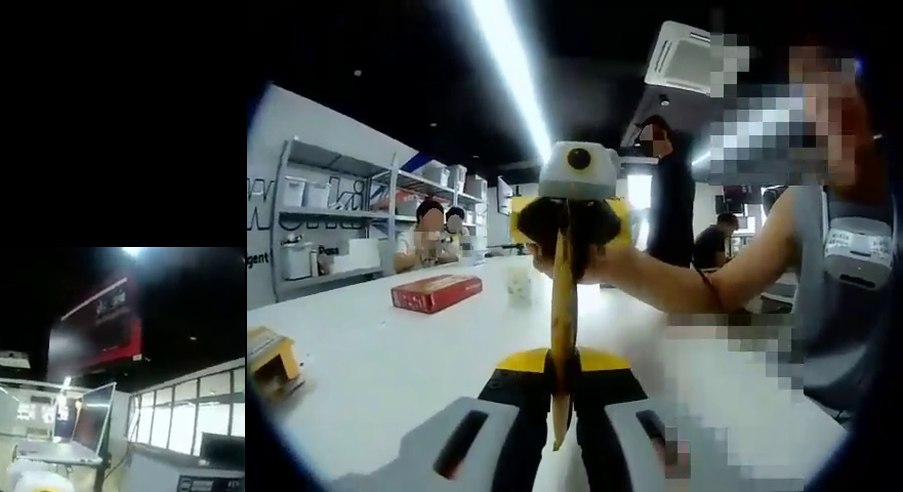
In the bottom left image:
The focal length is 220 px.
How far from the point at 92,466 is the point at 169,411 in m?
4.479

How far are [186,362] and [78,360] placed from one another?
3642 mm

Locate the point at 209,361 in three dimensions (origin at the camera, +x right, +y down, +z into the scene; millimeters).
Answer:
(1684, -260, 3931)

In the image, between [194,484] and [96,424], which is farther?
[194,484]

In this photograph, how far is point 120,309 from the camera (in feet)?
2.232

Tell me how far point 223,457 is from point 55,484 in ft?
11.679

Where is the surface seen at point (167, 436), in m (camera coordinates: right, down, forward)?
(1.074, 1.415, 4.698)

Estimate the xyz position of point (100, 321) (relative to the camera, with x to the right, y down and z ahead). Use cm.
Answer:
(-6.9, -17.0, 75.0)

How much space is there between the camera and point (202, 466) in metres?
2.139

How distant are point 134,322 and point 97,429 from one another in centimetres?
35.9

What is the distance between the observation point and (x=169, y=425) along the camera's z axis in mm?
4745

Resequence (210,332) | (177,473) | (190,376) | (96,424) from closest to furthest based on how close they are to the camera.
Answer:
(96,424)
(177,473)
(210,332)
(190,376)

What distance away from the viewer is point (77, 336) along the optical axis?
2.755 ft

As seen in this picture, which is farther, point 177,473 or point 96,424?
point 177,473

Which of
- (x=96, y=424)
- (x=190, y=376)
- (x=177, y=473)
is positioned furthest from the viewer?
(x=190, y=376)

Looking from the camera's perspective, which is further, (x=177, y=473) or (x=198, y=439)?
(x=198, y=439)

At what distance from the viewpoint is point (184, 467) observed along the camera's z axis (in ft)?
6.475

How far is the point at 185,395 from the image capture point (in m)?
4.692

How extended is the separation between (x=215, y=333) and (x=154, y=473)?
2210 millimetres

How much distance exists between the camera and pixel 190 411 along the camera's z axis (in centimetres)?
438.9

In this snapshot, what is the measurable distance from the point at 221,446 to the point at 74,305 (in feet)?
10.831

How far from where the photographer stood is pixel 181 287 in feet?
7.869

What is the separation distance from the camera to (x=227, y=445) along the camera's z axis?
10.208ft
